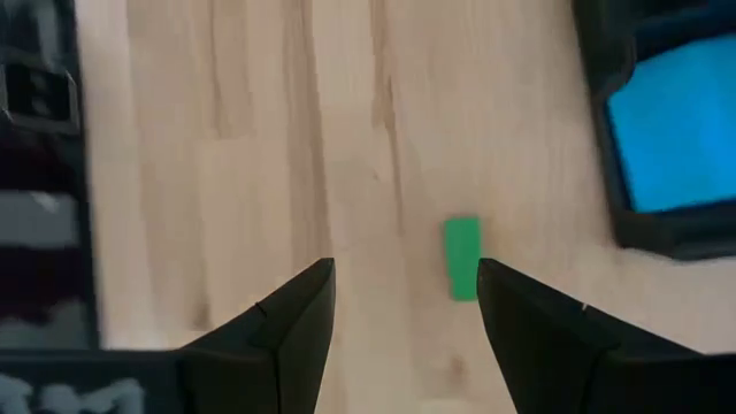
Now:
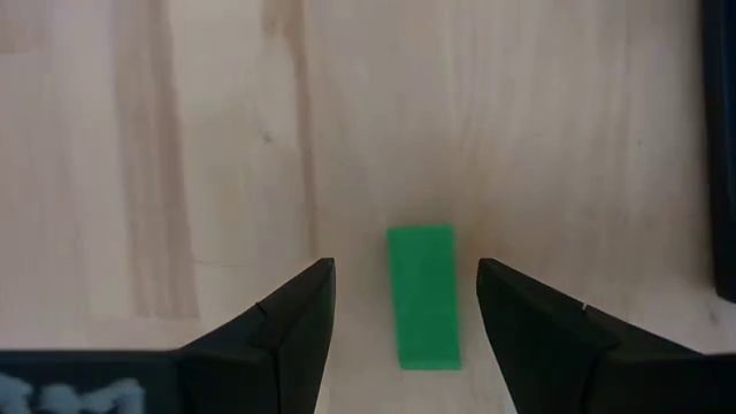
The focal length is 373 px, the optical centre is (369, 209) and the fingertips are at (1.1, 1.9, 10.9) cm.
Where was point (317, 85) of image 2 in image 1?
[403, 149]
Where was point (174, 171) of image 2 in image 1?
[321, 200]
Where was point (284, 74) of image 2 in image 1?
[384, 145]
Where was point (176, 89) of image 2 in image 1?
[323, 157]
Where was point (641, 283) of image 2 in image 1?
[578, 244]
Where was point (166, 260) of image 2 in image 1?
[315, 250]
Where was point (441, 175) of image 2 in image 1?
[469, 194]
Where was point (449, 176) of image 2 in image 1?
[474, 195]
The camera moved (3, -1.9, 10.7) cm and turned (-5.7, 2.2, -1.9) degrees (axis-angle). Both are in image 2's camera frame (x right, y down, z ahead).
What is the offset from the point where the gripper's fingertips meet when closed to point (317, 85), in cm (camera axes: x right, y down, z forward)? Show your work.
Same point in image 1: (403, 149)
Lens distortion: small
Corrected for the turn = (403, 149) rotated by (5.7, -2.2, 1.9) degrees = (392, 111)
Shift in x = 392 − 317 = 75 px
Pixels from centre = 392 − 369 = 23 px
Depth = (focal length × move right − pixels from centre × move ahead) / shift = (373 × 3 − 23 × 10.7) / 75 = (1119 − 246.1) / 75 = 872.9 / 75 = 11.6 cm
Right of the camera = (x − centre x) × depth / focal length = (317 − 369) × 11.6 / 373 = -1.6 cm
Down from the camera = (y − centre y) × depth / focal length = (85 − 209) × 11.6 / 373 = -3.9 cm
From the fingertips = (right, down, depth) − fingertips = (-1.6, -3.9, 11.6) − (1.1, 1.9, 10.9) = (-2.7, -5.8, 0.7) cm
Between the fingers? no
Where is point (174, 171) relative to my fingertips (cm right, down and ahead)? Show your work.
Same point in image 1: (321, 200)
Lens distortion: small
Corrected for the turn = (321, 200) rotated by (5.7, -2.2, 1.9) degrees = (307, 161)
Shift in x = 307 − 174 = 133 px
Pixels from centre = 307 − 369 = -62 px
Depth = (focal length × move right − pixels from centre × move ahead) / shift = (373 × 3 − (-62) × 10.7) / 133 = (1119 − (-663.4)) / 133 = 1782.4 / 133 = 13.4 cm
Right of the camera = (x − centre x) × depth / focal length = (174 − 369) × 13.4 / 373 = -7.0 cm
Down from the camera = (y − centre y) × depth / focal length = (171 − 209) × 13.4 / 373 = -1.4 cm
From the fingertips = (right, down, depth) − fingertips = (-7.0, -1.4, 13.4) − (1.1, 1.9, 10.9) = (-8.1, -3.3, 2.5) cm
Between the fingers? no
